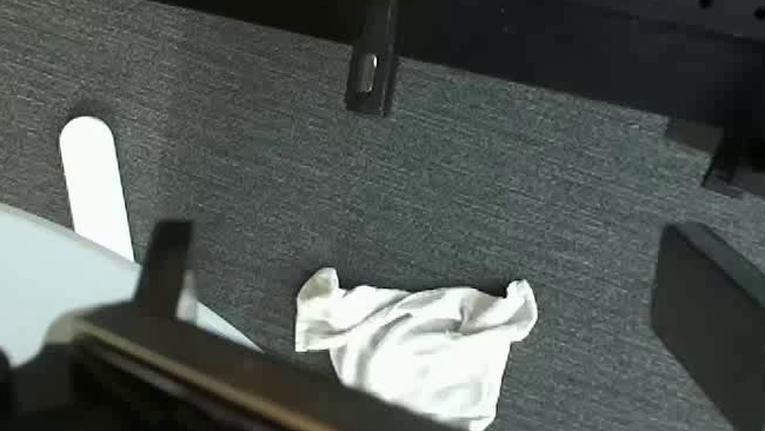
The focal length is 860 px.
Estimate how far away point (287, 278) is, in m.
1.297
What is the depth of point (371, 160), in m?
1.260
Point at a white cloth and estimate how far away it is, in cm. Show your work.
Location: (417, 344)
Opposite edges: (304, 283), (507, 360)
Apparent size = √((507 - 304)² + (360 - 283)²) = 217 px
Real size ≈ 30.9 cm
Depth = focal length · real size / apparent size = 860 · 30.9 / 217 = 122.5 cm
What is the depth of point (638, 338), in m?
1.214
